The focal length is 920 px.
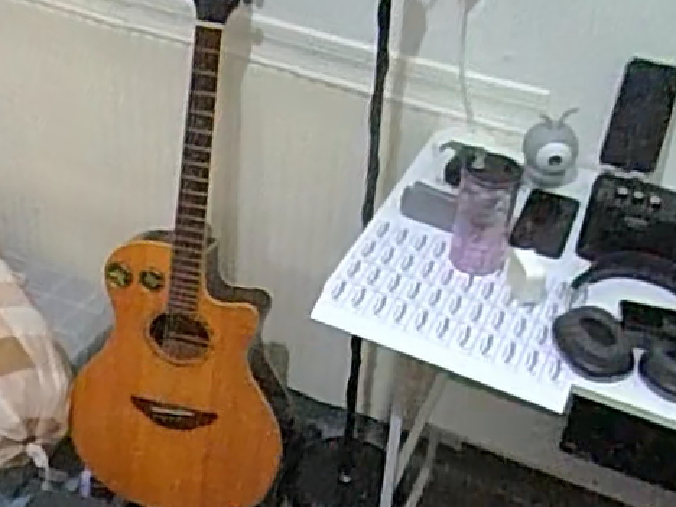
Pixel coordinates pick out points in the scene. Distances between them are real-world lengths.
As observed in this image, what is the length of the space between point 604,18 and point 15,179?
126.0 centimetres

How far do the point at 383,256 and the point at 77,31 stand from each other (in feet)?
2.576

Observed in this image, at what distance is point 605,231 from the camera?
1177 mm

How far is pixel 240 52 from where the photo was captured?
5.078 ft

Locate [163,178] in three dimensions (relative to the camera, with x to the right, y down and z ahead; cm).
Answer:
(-31.0, -13.4, 162.2)

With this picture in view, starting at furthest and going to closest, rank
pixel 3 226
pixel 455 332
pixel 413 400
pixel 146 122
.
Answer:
pixel 3 226 > pixel 413 400 > pixel 146 122 > pixel 455 332

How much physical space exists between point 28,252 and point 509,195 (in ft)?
4.136

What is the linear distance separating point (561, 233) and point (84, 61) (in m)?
0.883

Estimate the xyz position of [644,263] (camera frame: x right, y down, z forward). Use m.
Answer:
(0.379, 0.012, 1.149)

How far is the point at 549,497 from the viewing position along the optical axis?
1.629 m

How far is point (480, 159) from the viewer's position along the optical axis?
1.117 m

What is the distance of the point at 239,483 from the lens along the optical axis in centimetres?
160.0

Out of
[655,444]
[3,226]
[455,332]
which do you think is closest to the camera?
[455,332]

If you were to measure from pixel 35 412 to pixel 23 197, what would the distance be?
0.613m

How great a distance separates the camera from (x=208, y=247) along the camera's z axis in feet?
4.836

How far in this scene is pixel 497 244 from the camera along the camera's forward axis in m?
1.160

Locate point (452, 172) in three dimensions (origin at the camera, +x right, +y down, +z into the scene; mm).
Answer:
(144, -102, 1156)

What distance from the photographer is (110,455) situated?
1641mm

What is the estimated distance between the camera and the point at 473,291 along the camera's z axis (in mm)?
1127

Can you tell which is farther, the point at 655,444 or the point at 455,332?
the point at 655,444

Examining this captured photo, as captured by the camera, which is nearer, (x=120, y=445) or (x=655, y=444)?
(x=655, y=444)

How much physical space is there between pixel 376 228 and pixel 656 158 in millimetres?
422
